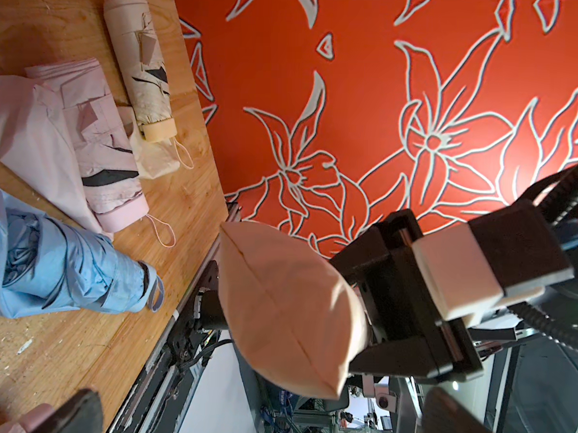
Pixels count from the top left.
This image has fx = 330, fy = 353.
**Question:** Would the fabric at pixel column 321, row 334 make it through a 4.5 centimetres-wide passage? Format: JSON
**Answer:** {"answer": false}

